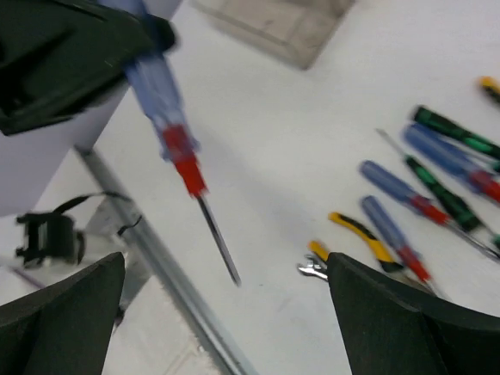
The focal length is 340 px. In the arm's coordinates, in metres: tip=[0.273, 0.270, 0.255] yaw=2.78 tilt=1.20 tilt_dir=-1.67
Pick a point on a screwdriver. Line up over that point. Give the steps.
Screwdriver: pixel (149, 73)
Where the gripper would land: (365, 286)
Error right in the picture: about -0.011 m
Error up in the picture: about 0.078 m
Picture right, in the arm's axes = (cos(yaw), sin(yaw)) = (cos(2.78), sin(2.78)) = (-0.935, 0.354)
Picture up, in the arm's axes = (-sin(yaw), cos(yaw)) = (-0.354, -0.935)
Move = error right * picture right + error up * picture up = -0.011 * (-0.935, 0.354) + 0.078 * (-0.354, -0.935) = (-0.017, -0.077) m
New position = tip + move = (0.273, 0.270) + (-0.017, -0.077) = (0.256, 0.193) m
Length of the move = sqrt((-0.017)^2 + (-0.077)^2) = 0.079 m
Already lined up (within 0.02 m)? 0.079 >= 0.02, so no
